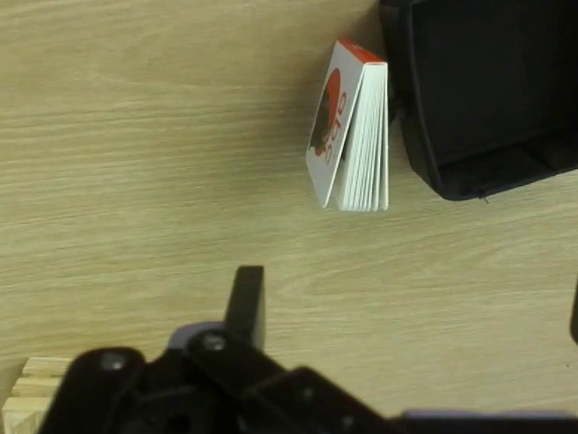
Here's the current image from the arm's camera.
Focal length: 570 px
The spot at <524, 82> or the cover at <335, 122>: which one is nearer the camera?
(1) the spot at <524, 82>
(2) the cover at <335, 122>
2
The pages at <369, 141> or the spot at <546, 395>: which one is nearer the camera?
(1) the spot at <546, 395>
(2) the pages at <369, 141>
2
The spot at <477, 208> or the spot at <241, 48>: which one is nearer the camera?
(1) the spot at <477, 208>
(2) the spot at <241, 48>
2
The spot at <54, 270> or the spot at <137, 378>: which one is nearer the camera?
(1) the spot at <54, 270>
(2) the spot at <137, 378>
2
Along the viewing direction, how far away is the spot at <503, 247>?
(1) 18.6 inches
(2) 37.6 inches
1
